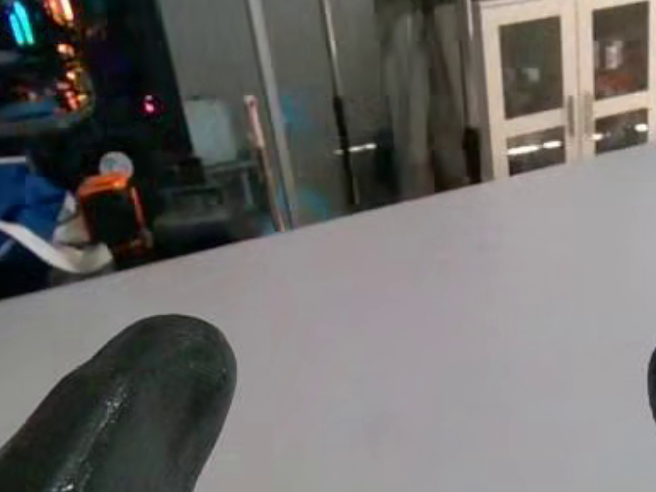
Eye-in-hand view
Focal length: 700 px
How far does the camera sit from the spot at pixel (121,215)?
about 824 mm

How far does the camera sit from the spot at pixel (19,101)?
about 1151 mm

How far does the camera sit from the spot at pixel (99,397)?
about 73 mm

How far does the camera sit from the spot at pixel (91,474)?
about 65 mm

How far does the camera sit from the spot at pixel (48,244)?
about 789 mm

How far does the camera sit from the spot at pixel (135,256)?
about 810 mm

